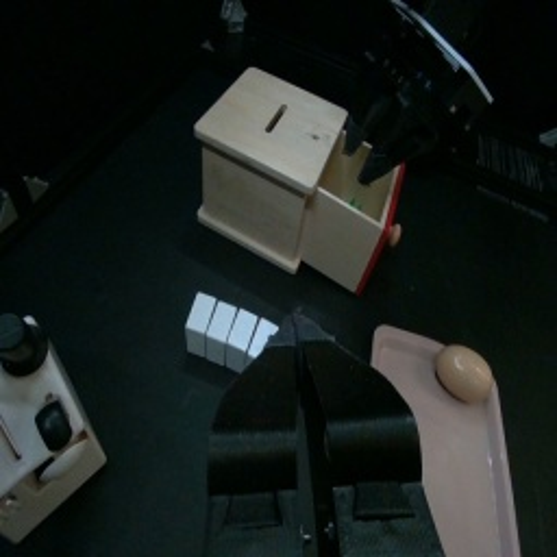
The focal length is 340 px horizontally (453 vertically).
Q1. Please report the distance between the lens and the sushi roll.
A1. I can't find the sushi roll in this picture.

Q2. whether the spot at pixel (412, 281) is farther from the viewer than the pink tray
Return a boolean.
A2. true

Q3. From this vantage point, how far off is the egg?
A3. 14.5in

